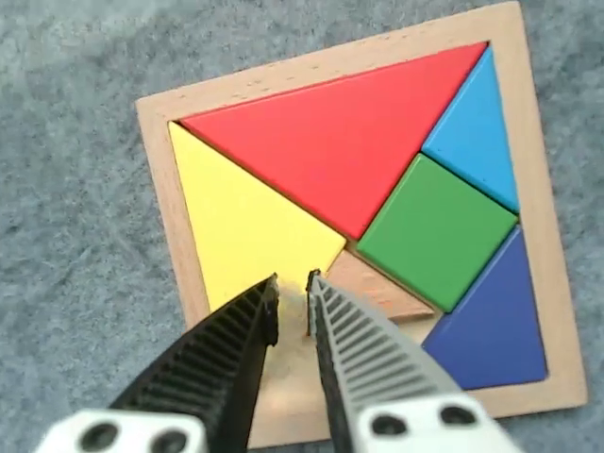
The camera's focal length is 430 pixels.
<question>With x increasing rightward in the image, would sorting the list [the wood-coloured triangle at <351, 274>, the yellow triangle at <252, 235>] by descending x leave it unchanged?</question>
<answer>Yes.</answer>
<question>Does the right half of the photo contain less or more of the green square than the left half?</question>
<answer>More.</answer>
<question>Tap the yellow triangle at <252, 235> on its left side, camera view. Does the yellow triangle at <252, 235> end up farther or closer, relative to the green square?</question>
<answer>Closer.</answer>
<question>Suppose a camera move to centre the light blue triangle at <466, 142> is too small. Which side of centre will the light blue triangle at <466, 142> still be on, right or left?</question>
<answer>Right.</answer>
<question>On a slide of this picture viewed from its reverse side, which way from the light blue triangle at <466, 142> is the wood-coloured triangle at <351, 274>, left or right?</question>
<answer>Right.</answer>
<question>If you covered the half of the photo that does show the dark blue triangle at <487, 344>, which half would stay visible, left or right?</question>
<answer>Left.</answer>
